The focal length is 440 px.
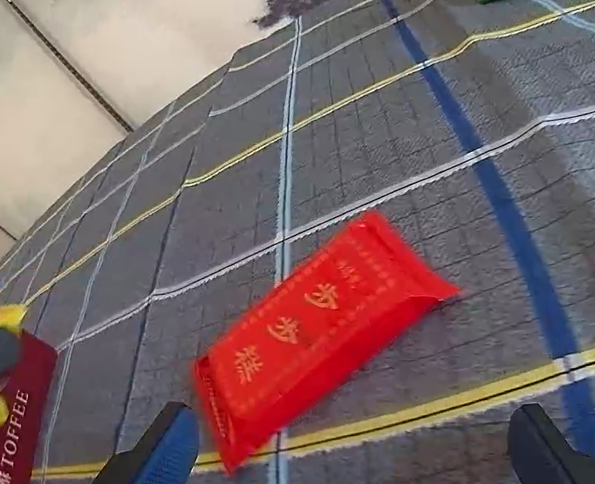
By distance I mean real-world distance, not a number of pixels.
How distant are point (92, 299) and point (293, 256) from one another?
0.211m

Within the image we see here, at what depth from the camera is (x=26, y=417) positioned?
10.63 inches

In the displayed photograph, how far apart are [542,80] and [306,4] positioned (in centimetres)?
54.2

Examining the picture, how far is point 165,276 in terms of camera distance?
11.03 inches

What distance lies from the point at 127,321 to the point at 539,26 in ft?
1.077

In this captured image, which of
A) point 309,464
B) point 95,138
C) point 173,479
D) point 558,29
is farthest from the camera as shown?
point 95,138

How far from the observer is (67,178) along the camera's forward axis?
0.880m

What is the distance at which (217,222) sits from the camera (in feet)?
0.929

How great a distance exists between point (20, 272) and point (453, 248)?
0.660 meters

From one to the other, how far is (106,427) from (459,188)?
22.6 centimetres

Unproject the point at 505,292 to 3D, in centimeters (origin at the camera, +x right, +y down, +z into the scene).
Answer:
(7.0, 1.6, 13.8)

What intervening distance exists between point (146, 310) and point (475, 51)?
26.4 cm

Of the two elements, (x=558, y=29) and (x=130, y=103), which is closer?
(x=558, y=29)

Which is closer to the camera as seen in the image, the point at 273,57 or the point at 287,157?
the point at 287,157

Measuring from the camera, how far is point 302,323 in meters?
0.167

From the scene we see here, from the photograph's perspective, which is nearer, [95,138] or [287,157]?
[287,157]

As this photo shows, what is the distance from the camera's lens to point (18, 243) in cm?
77.1

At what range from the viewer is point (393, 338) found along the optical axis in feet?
0.496

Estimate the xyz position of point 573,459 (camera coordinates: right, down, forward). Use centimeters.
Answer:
(5.6, 4.4, 7.0)

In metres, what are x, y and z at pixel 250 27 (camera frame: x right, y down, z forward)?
(-0.085, -0.352, 0.664)

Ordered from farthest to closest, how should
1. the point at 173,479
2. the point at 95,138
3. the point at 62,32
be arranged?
the point at 95,138 > the point at 62,32 > the point at 173,479

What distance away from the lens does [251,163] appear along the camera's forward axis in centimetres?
30.9

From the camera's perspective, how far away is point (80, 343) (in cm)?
30.5
